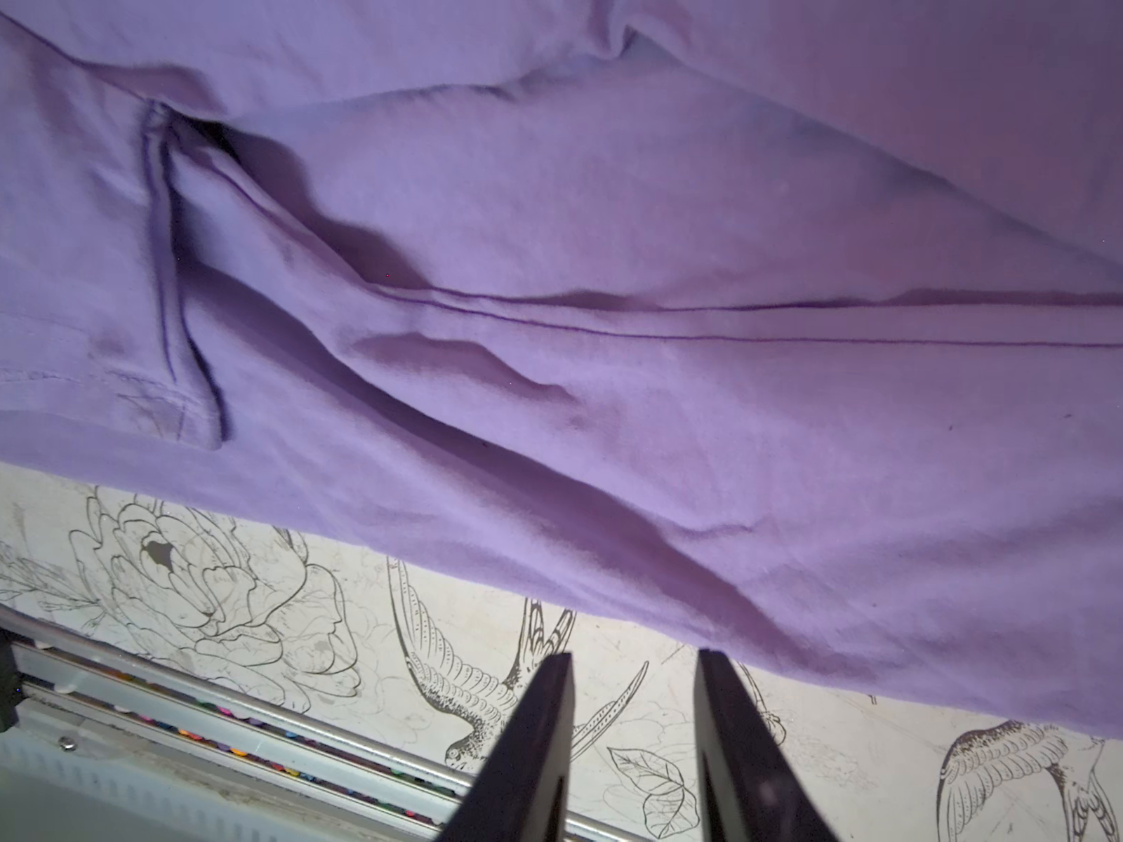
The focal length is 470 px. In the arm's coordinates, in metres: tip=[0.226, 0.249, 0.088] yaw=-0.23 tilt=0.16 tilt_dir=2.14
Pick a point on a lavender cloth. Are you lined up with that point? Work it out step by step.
Lavender cloth: pixel (731, 335)
Where the gripper would land: (661, 487)
Offset right in the image ≈ 0.021 m
Offset up in the image ≈ 0.051 m
Image right, in the arm's axes = (cos(yaw), sin(yaw)) = (cos(-0.23), sin(-0.23)) = (0.974, -0.228)
Image up, in the arm's axes = (-sin(yaw), cos(yaw)) = (0.228, 0.974)
Move = offset right * image right + offset up * image up = 0.021 * (0.974, -0.228) + 0.051 * (0.228, 0.974) = (0.032, 0.045) m
Target = tip + move = (0.226, 0.249) + (0.032, 0.045) = (0.258, 0.294) m
Distance to move = sqrt(0.032^2 + 0.045^2) = 0.055 m
Lined up (within 0.02 m)? 0.055 >= 0.02, so no
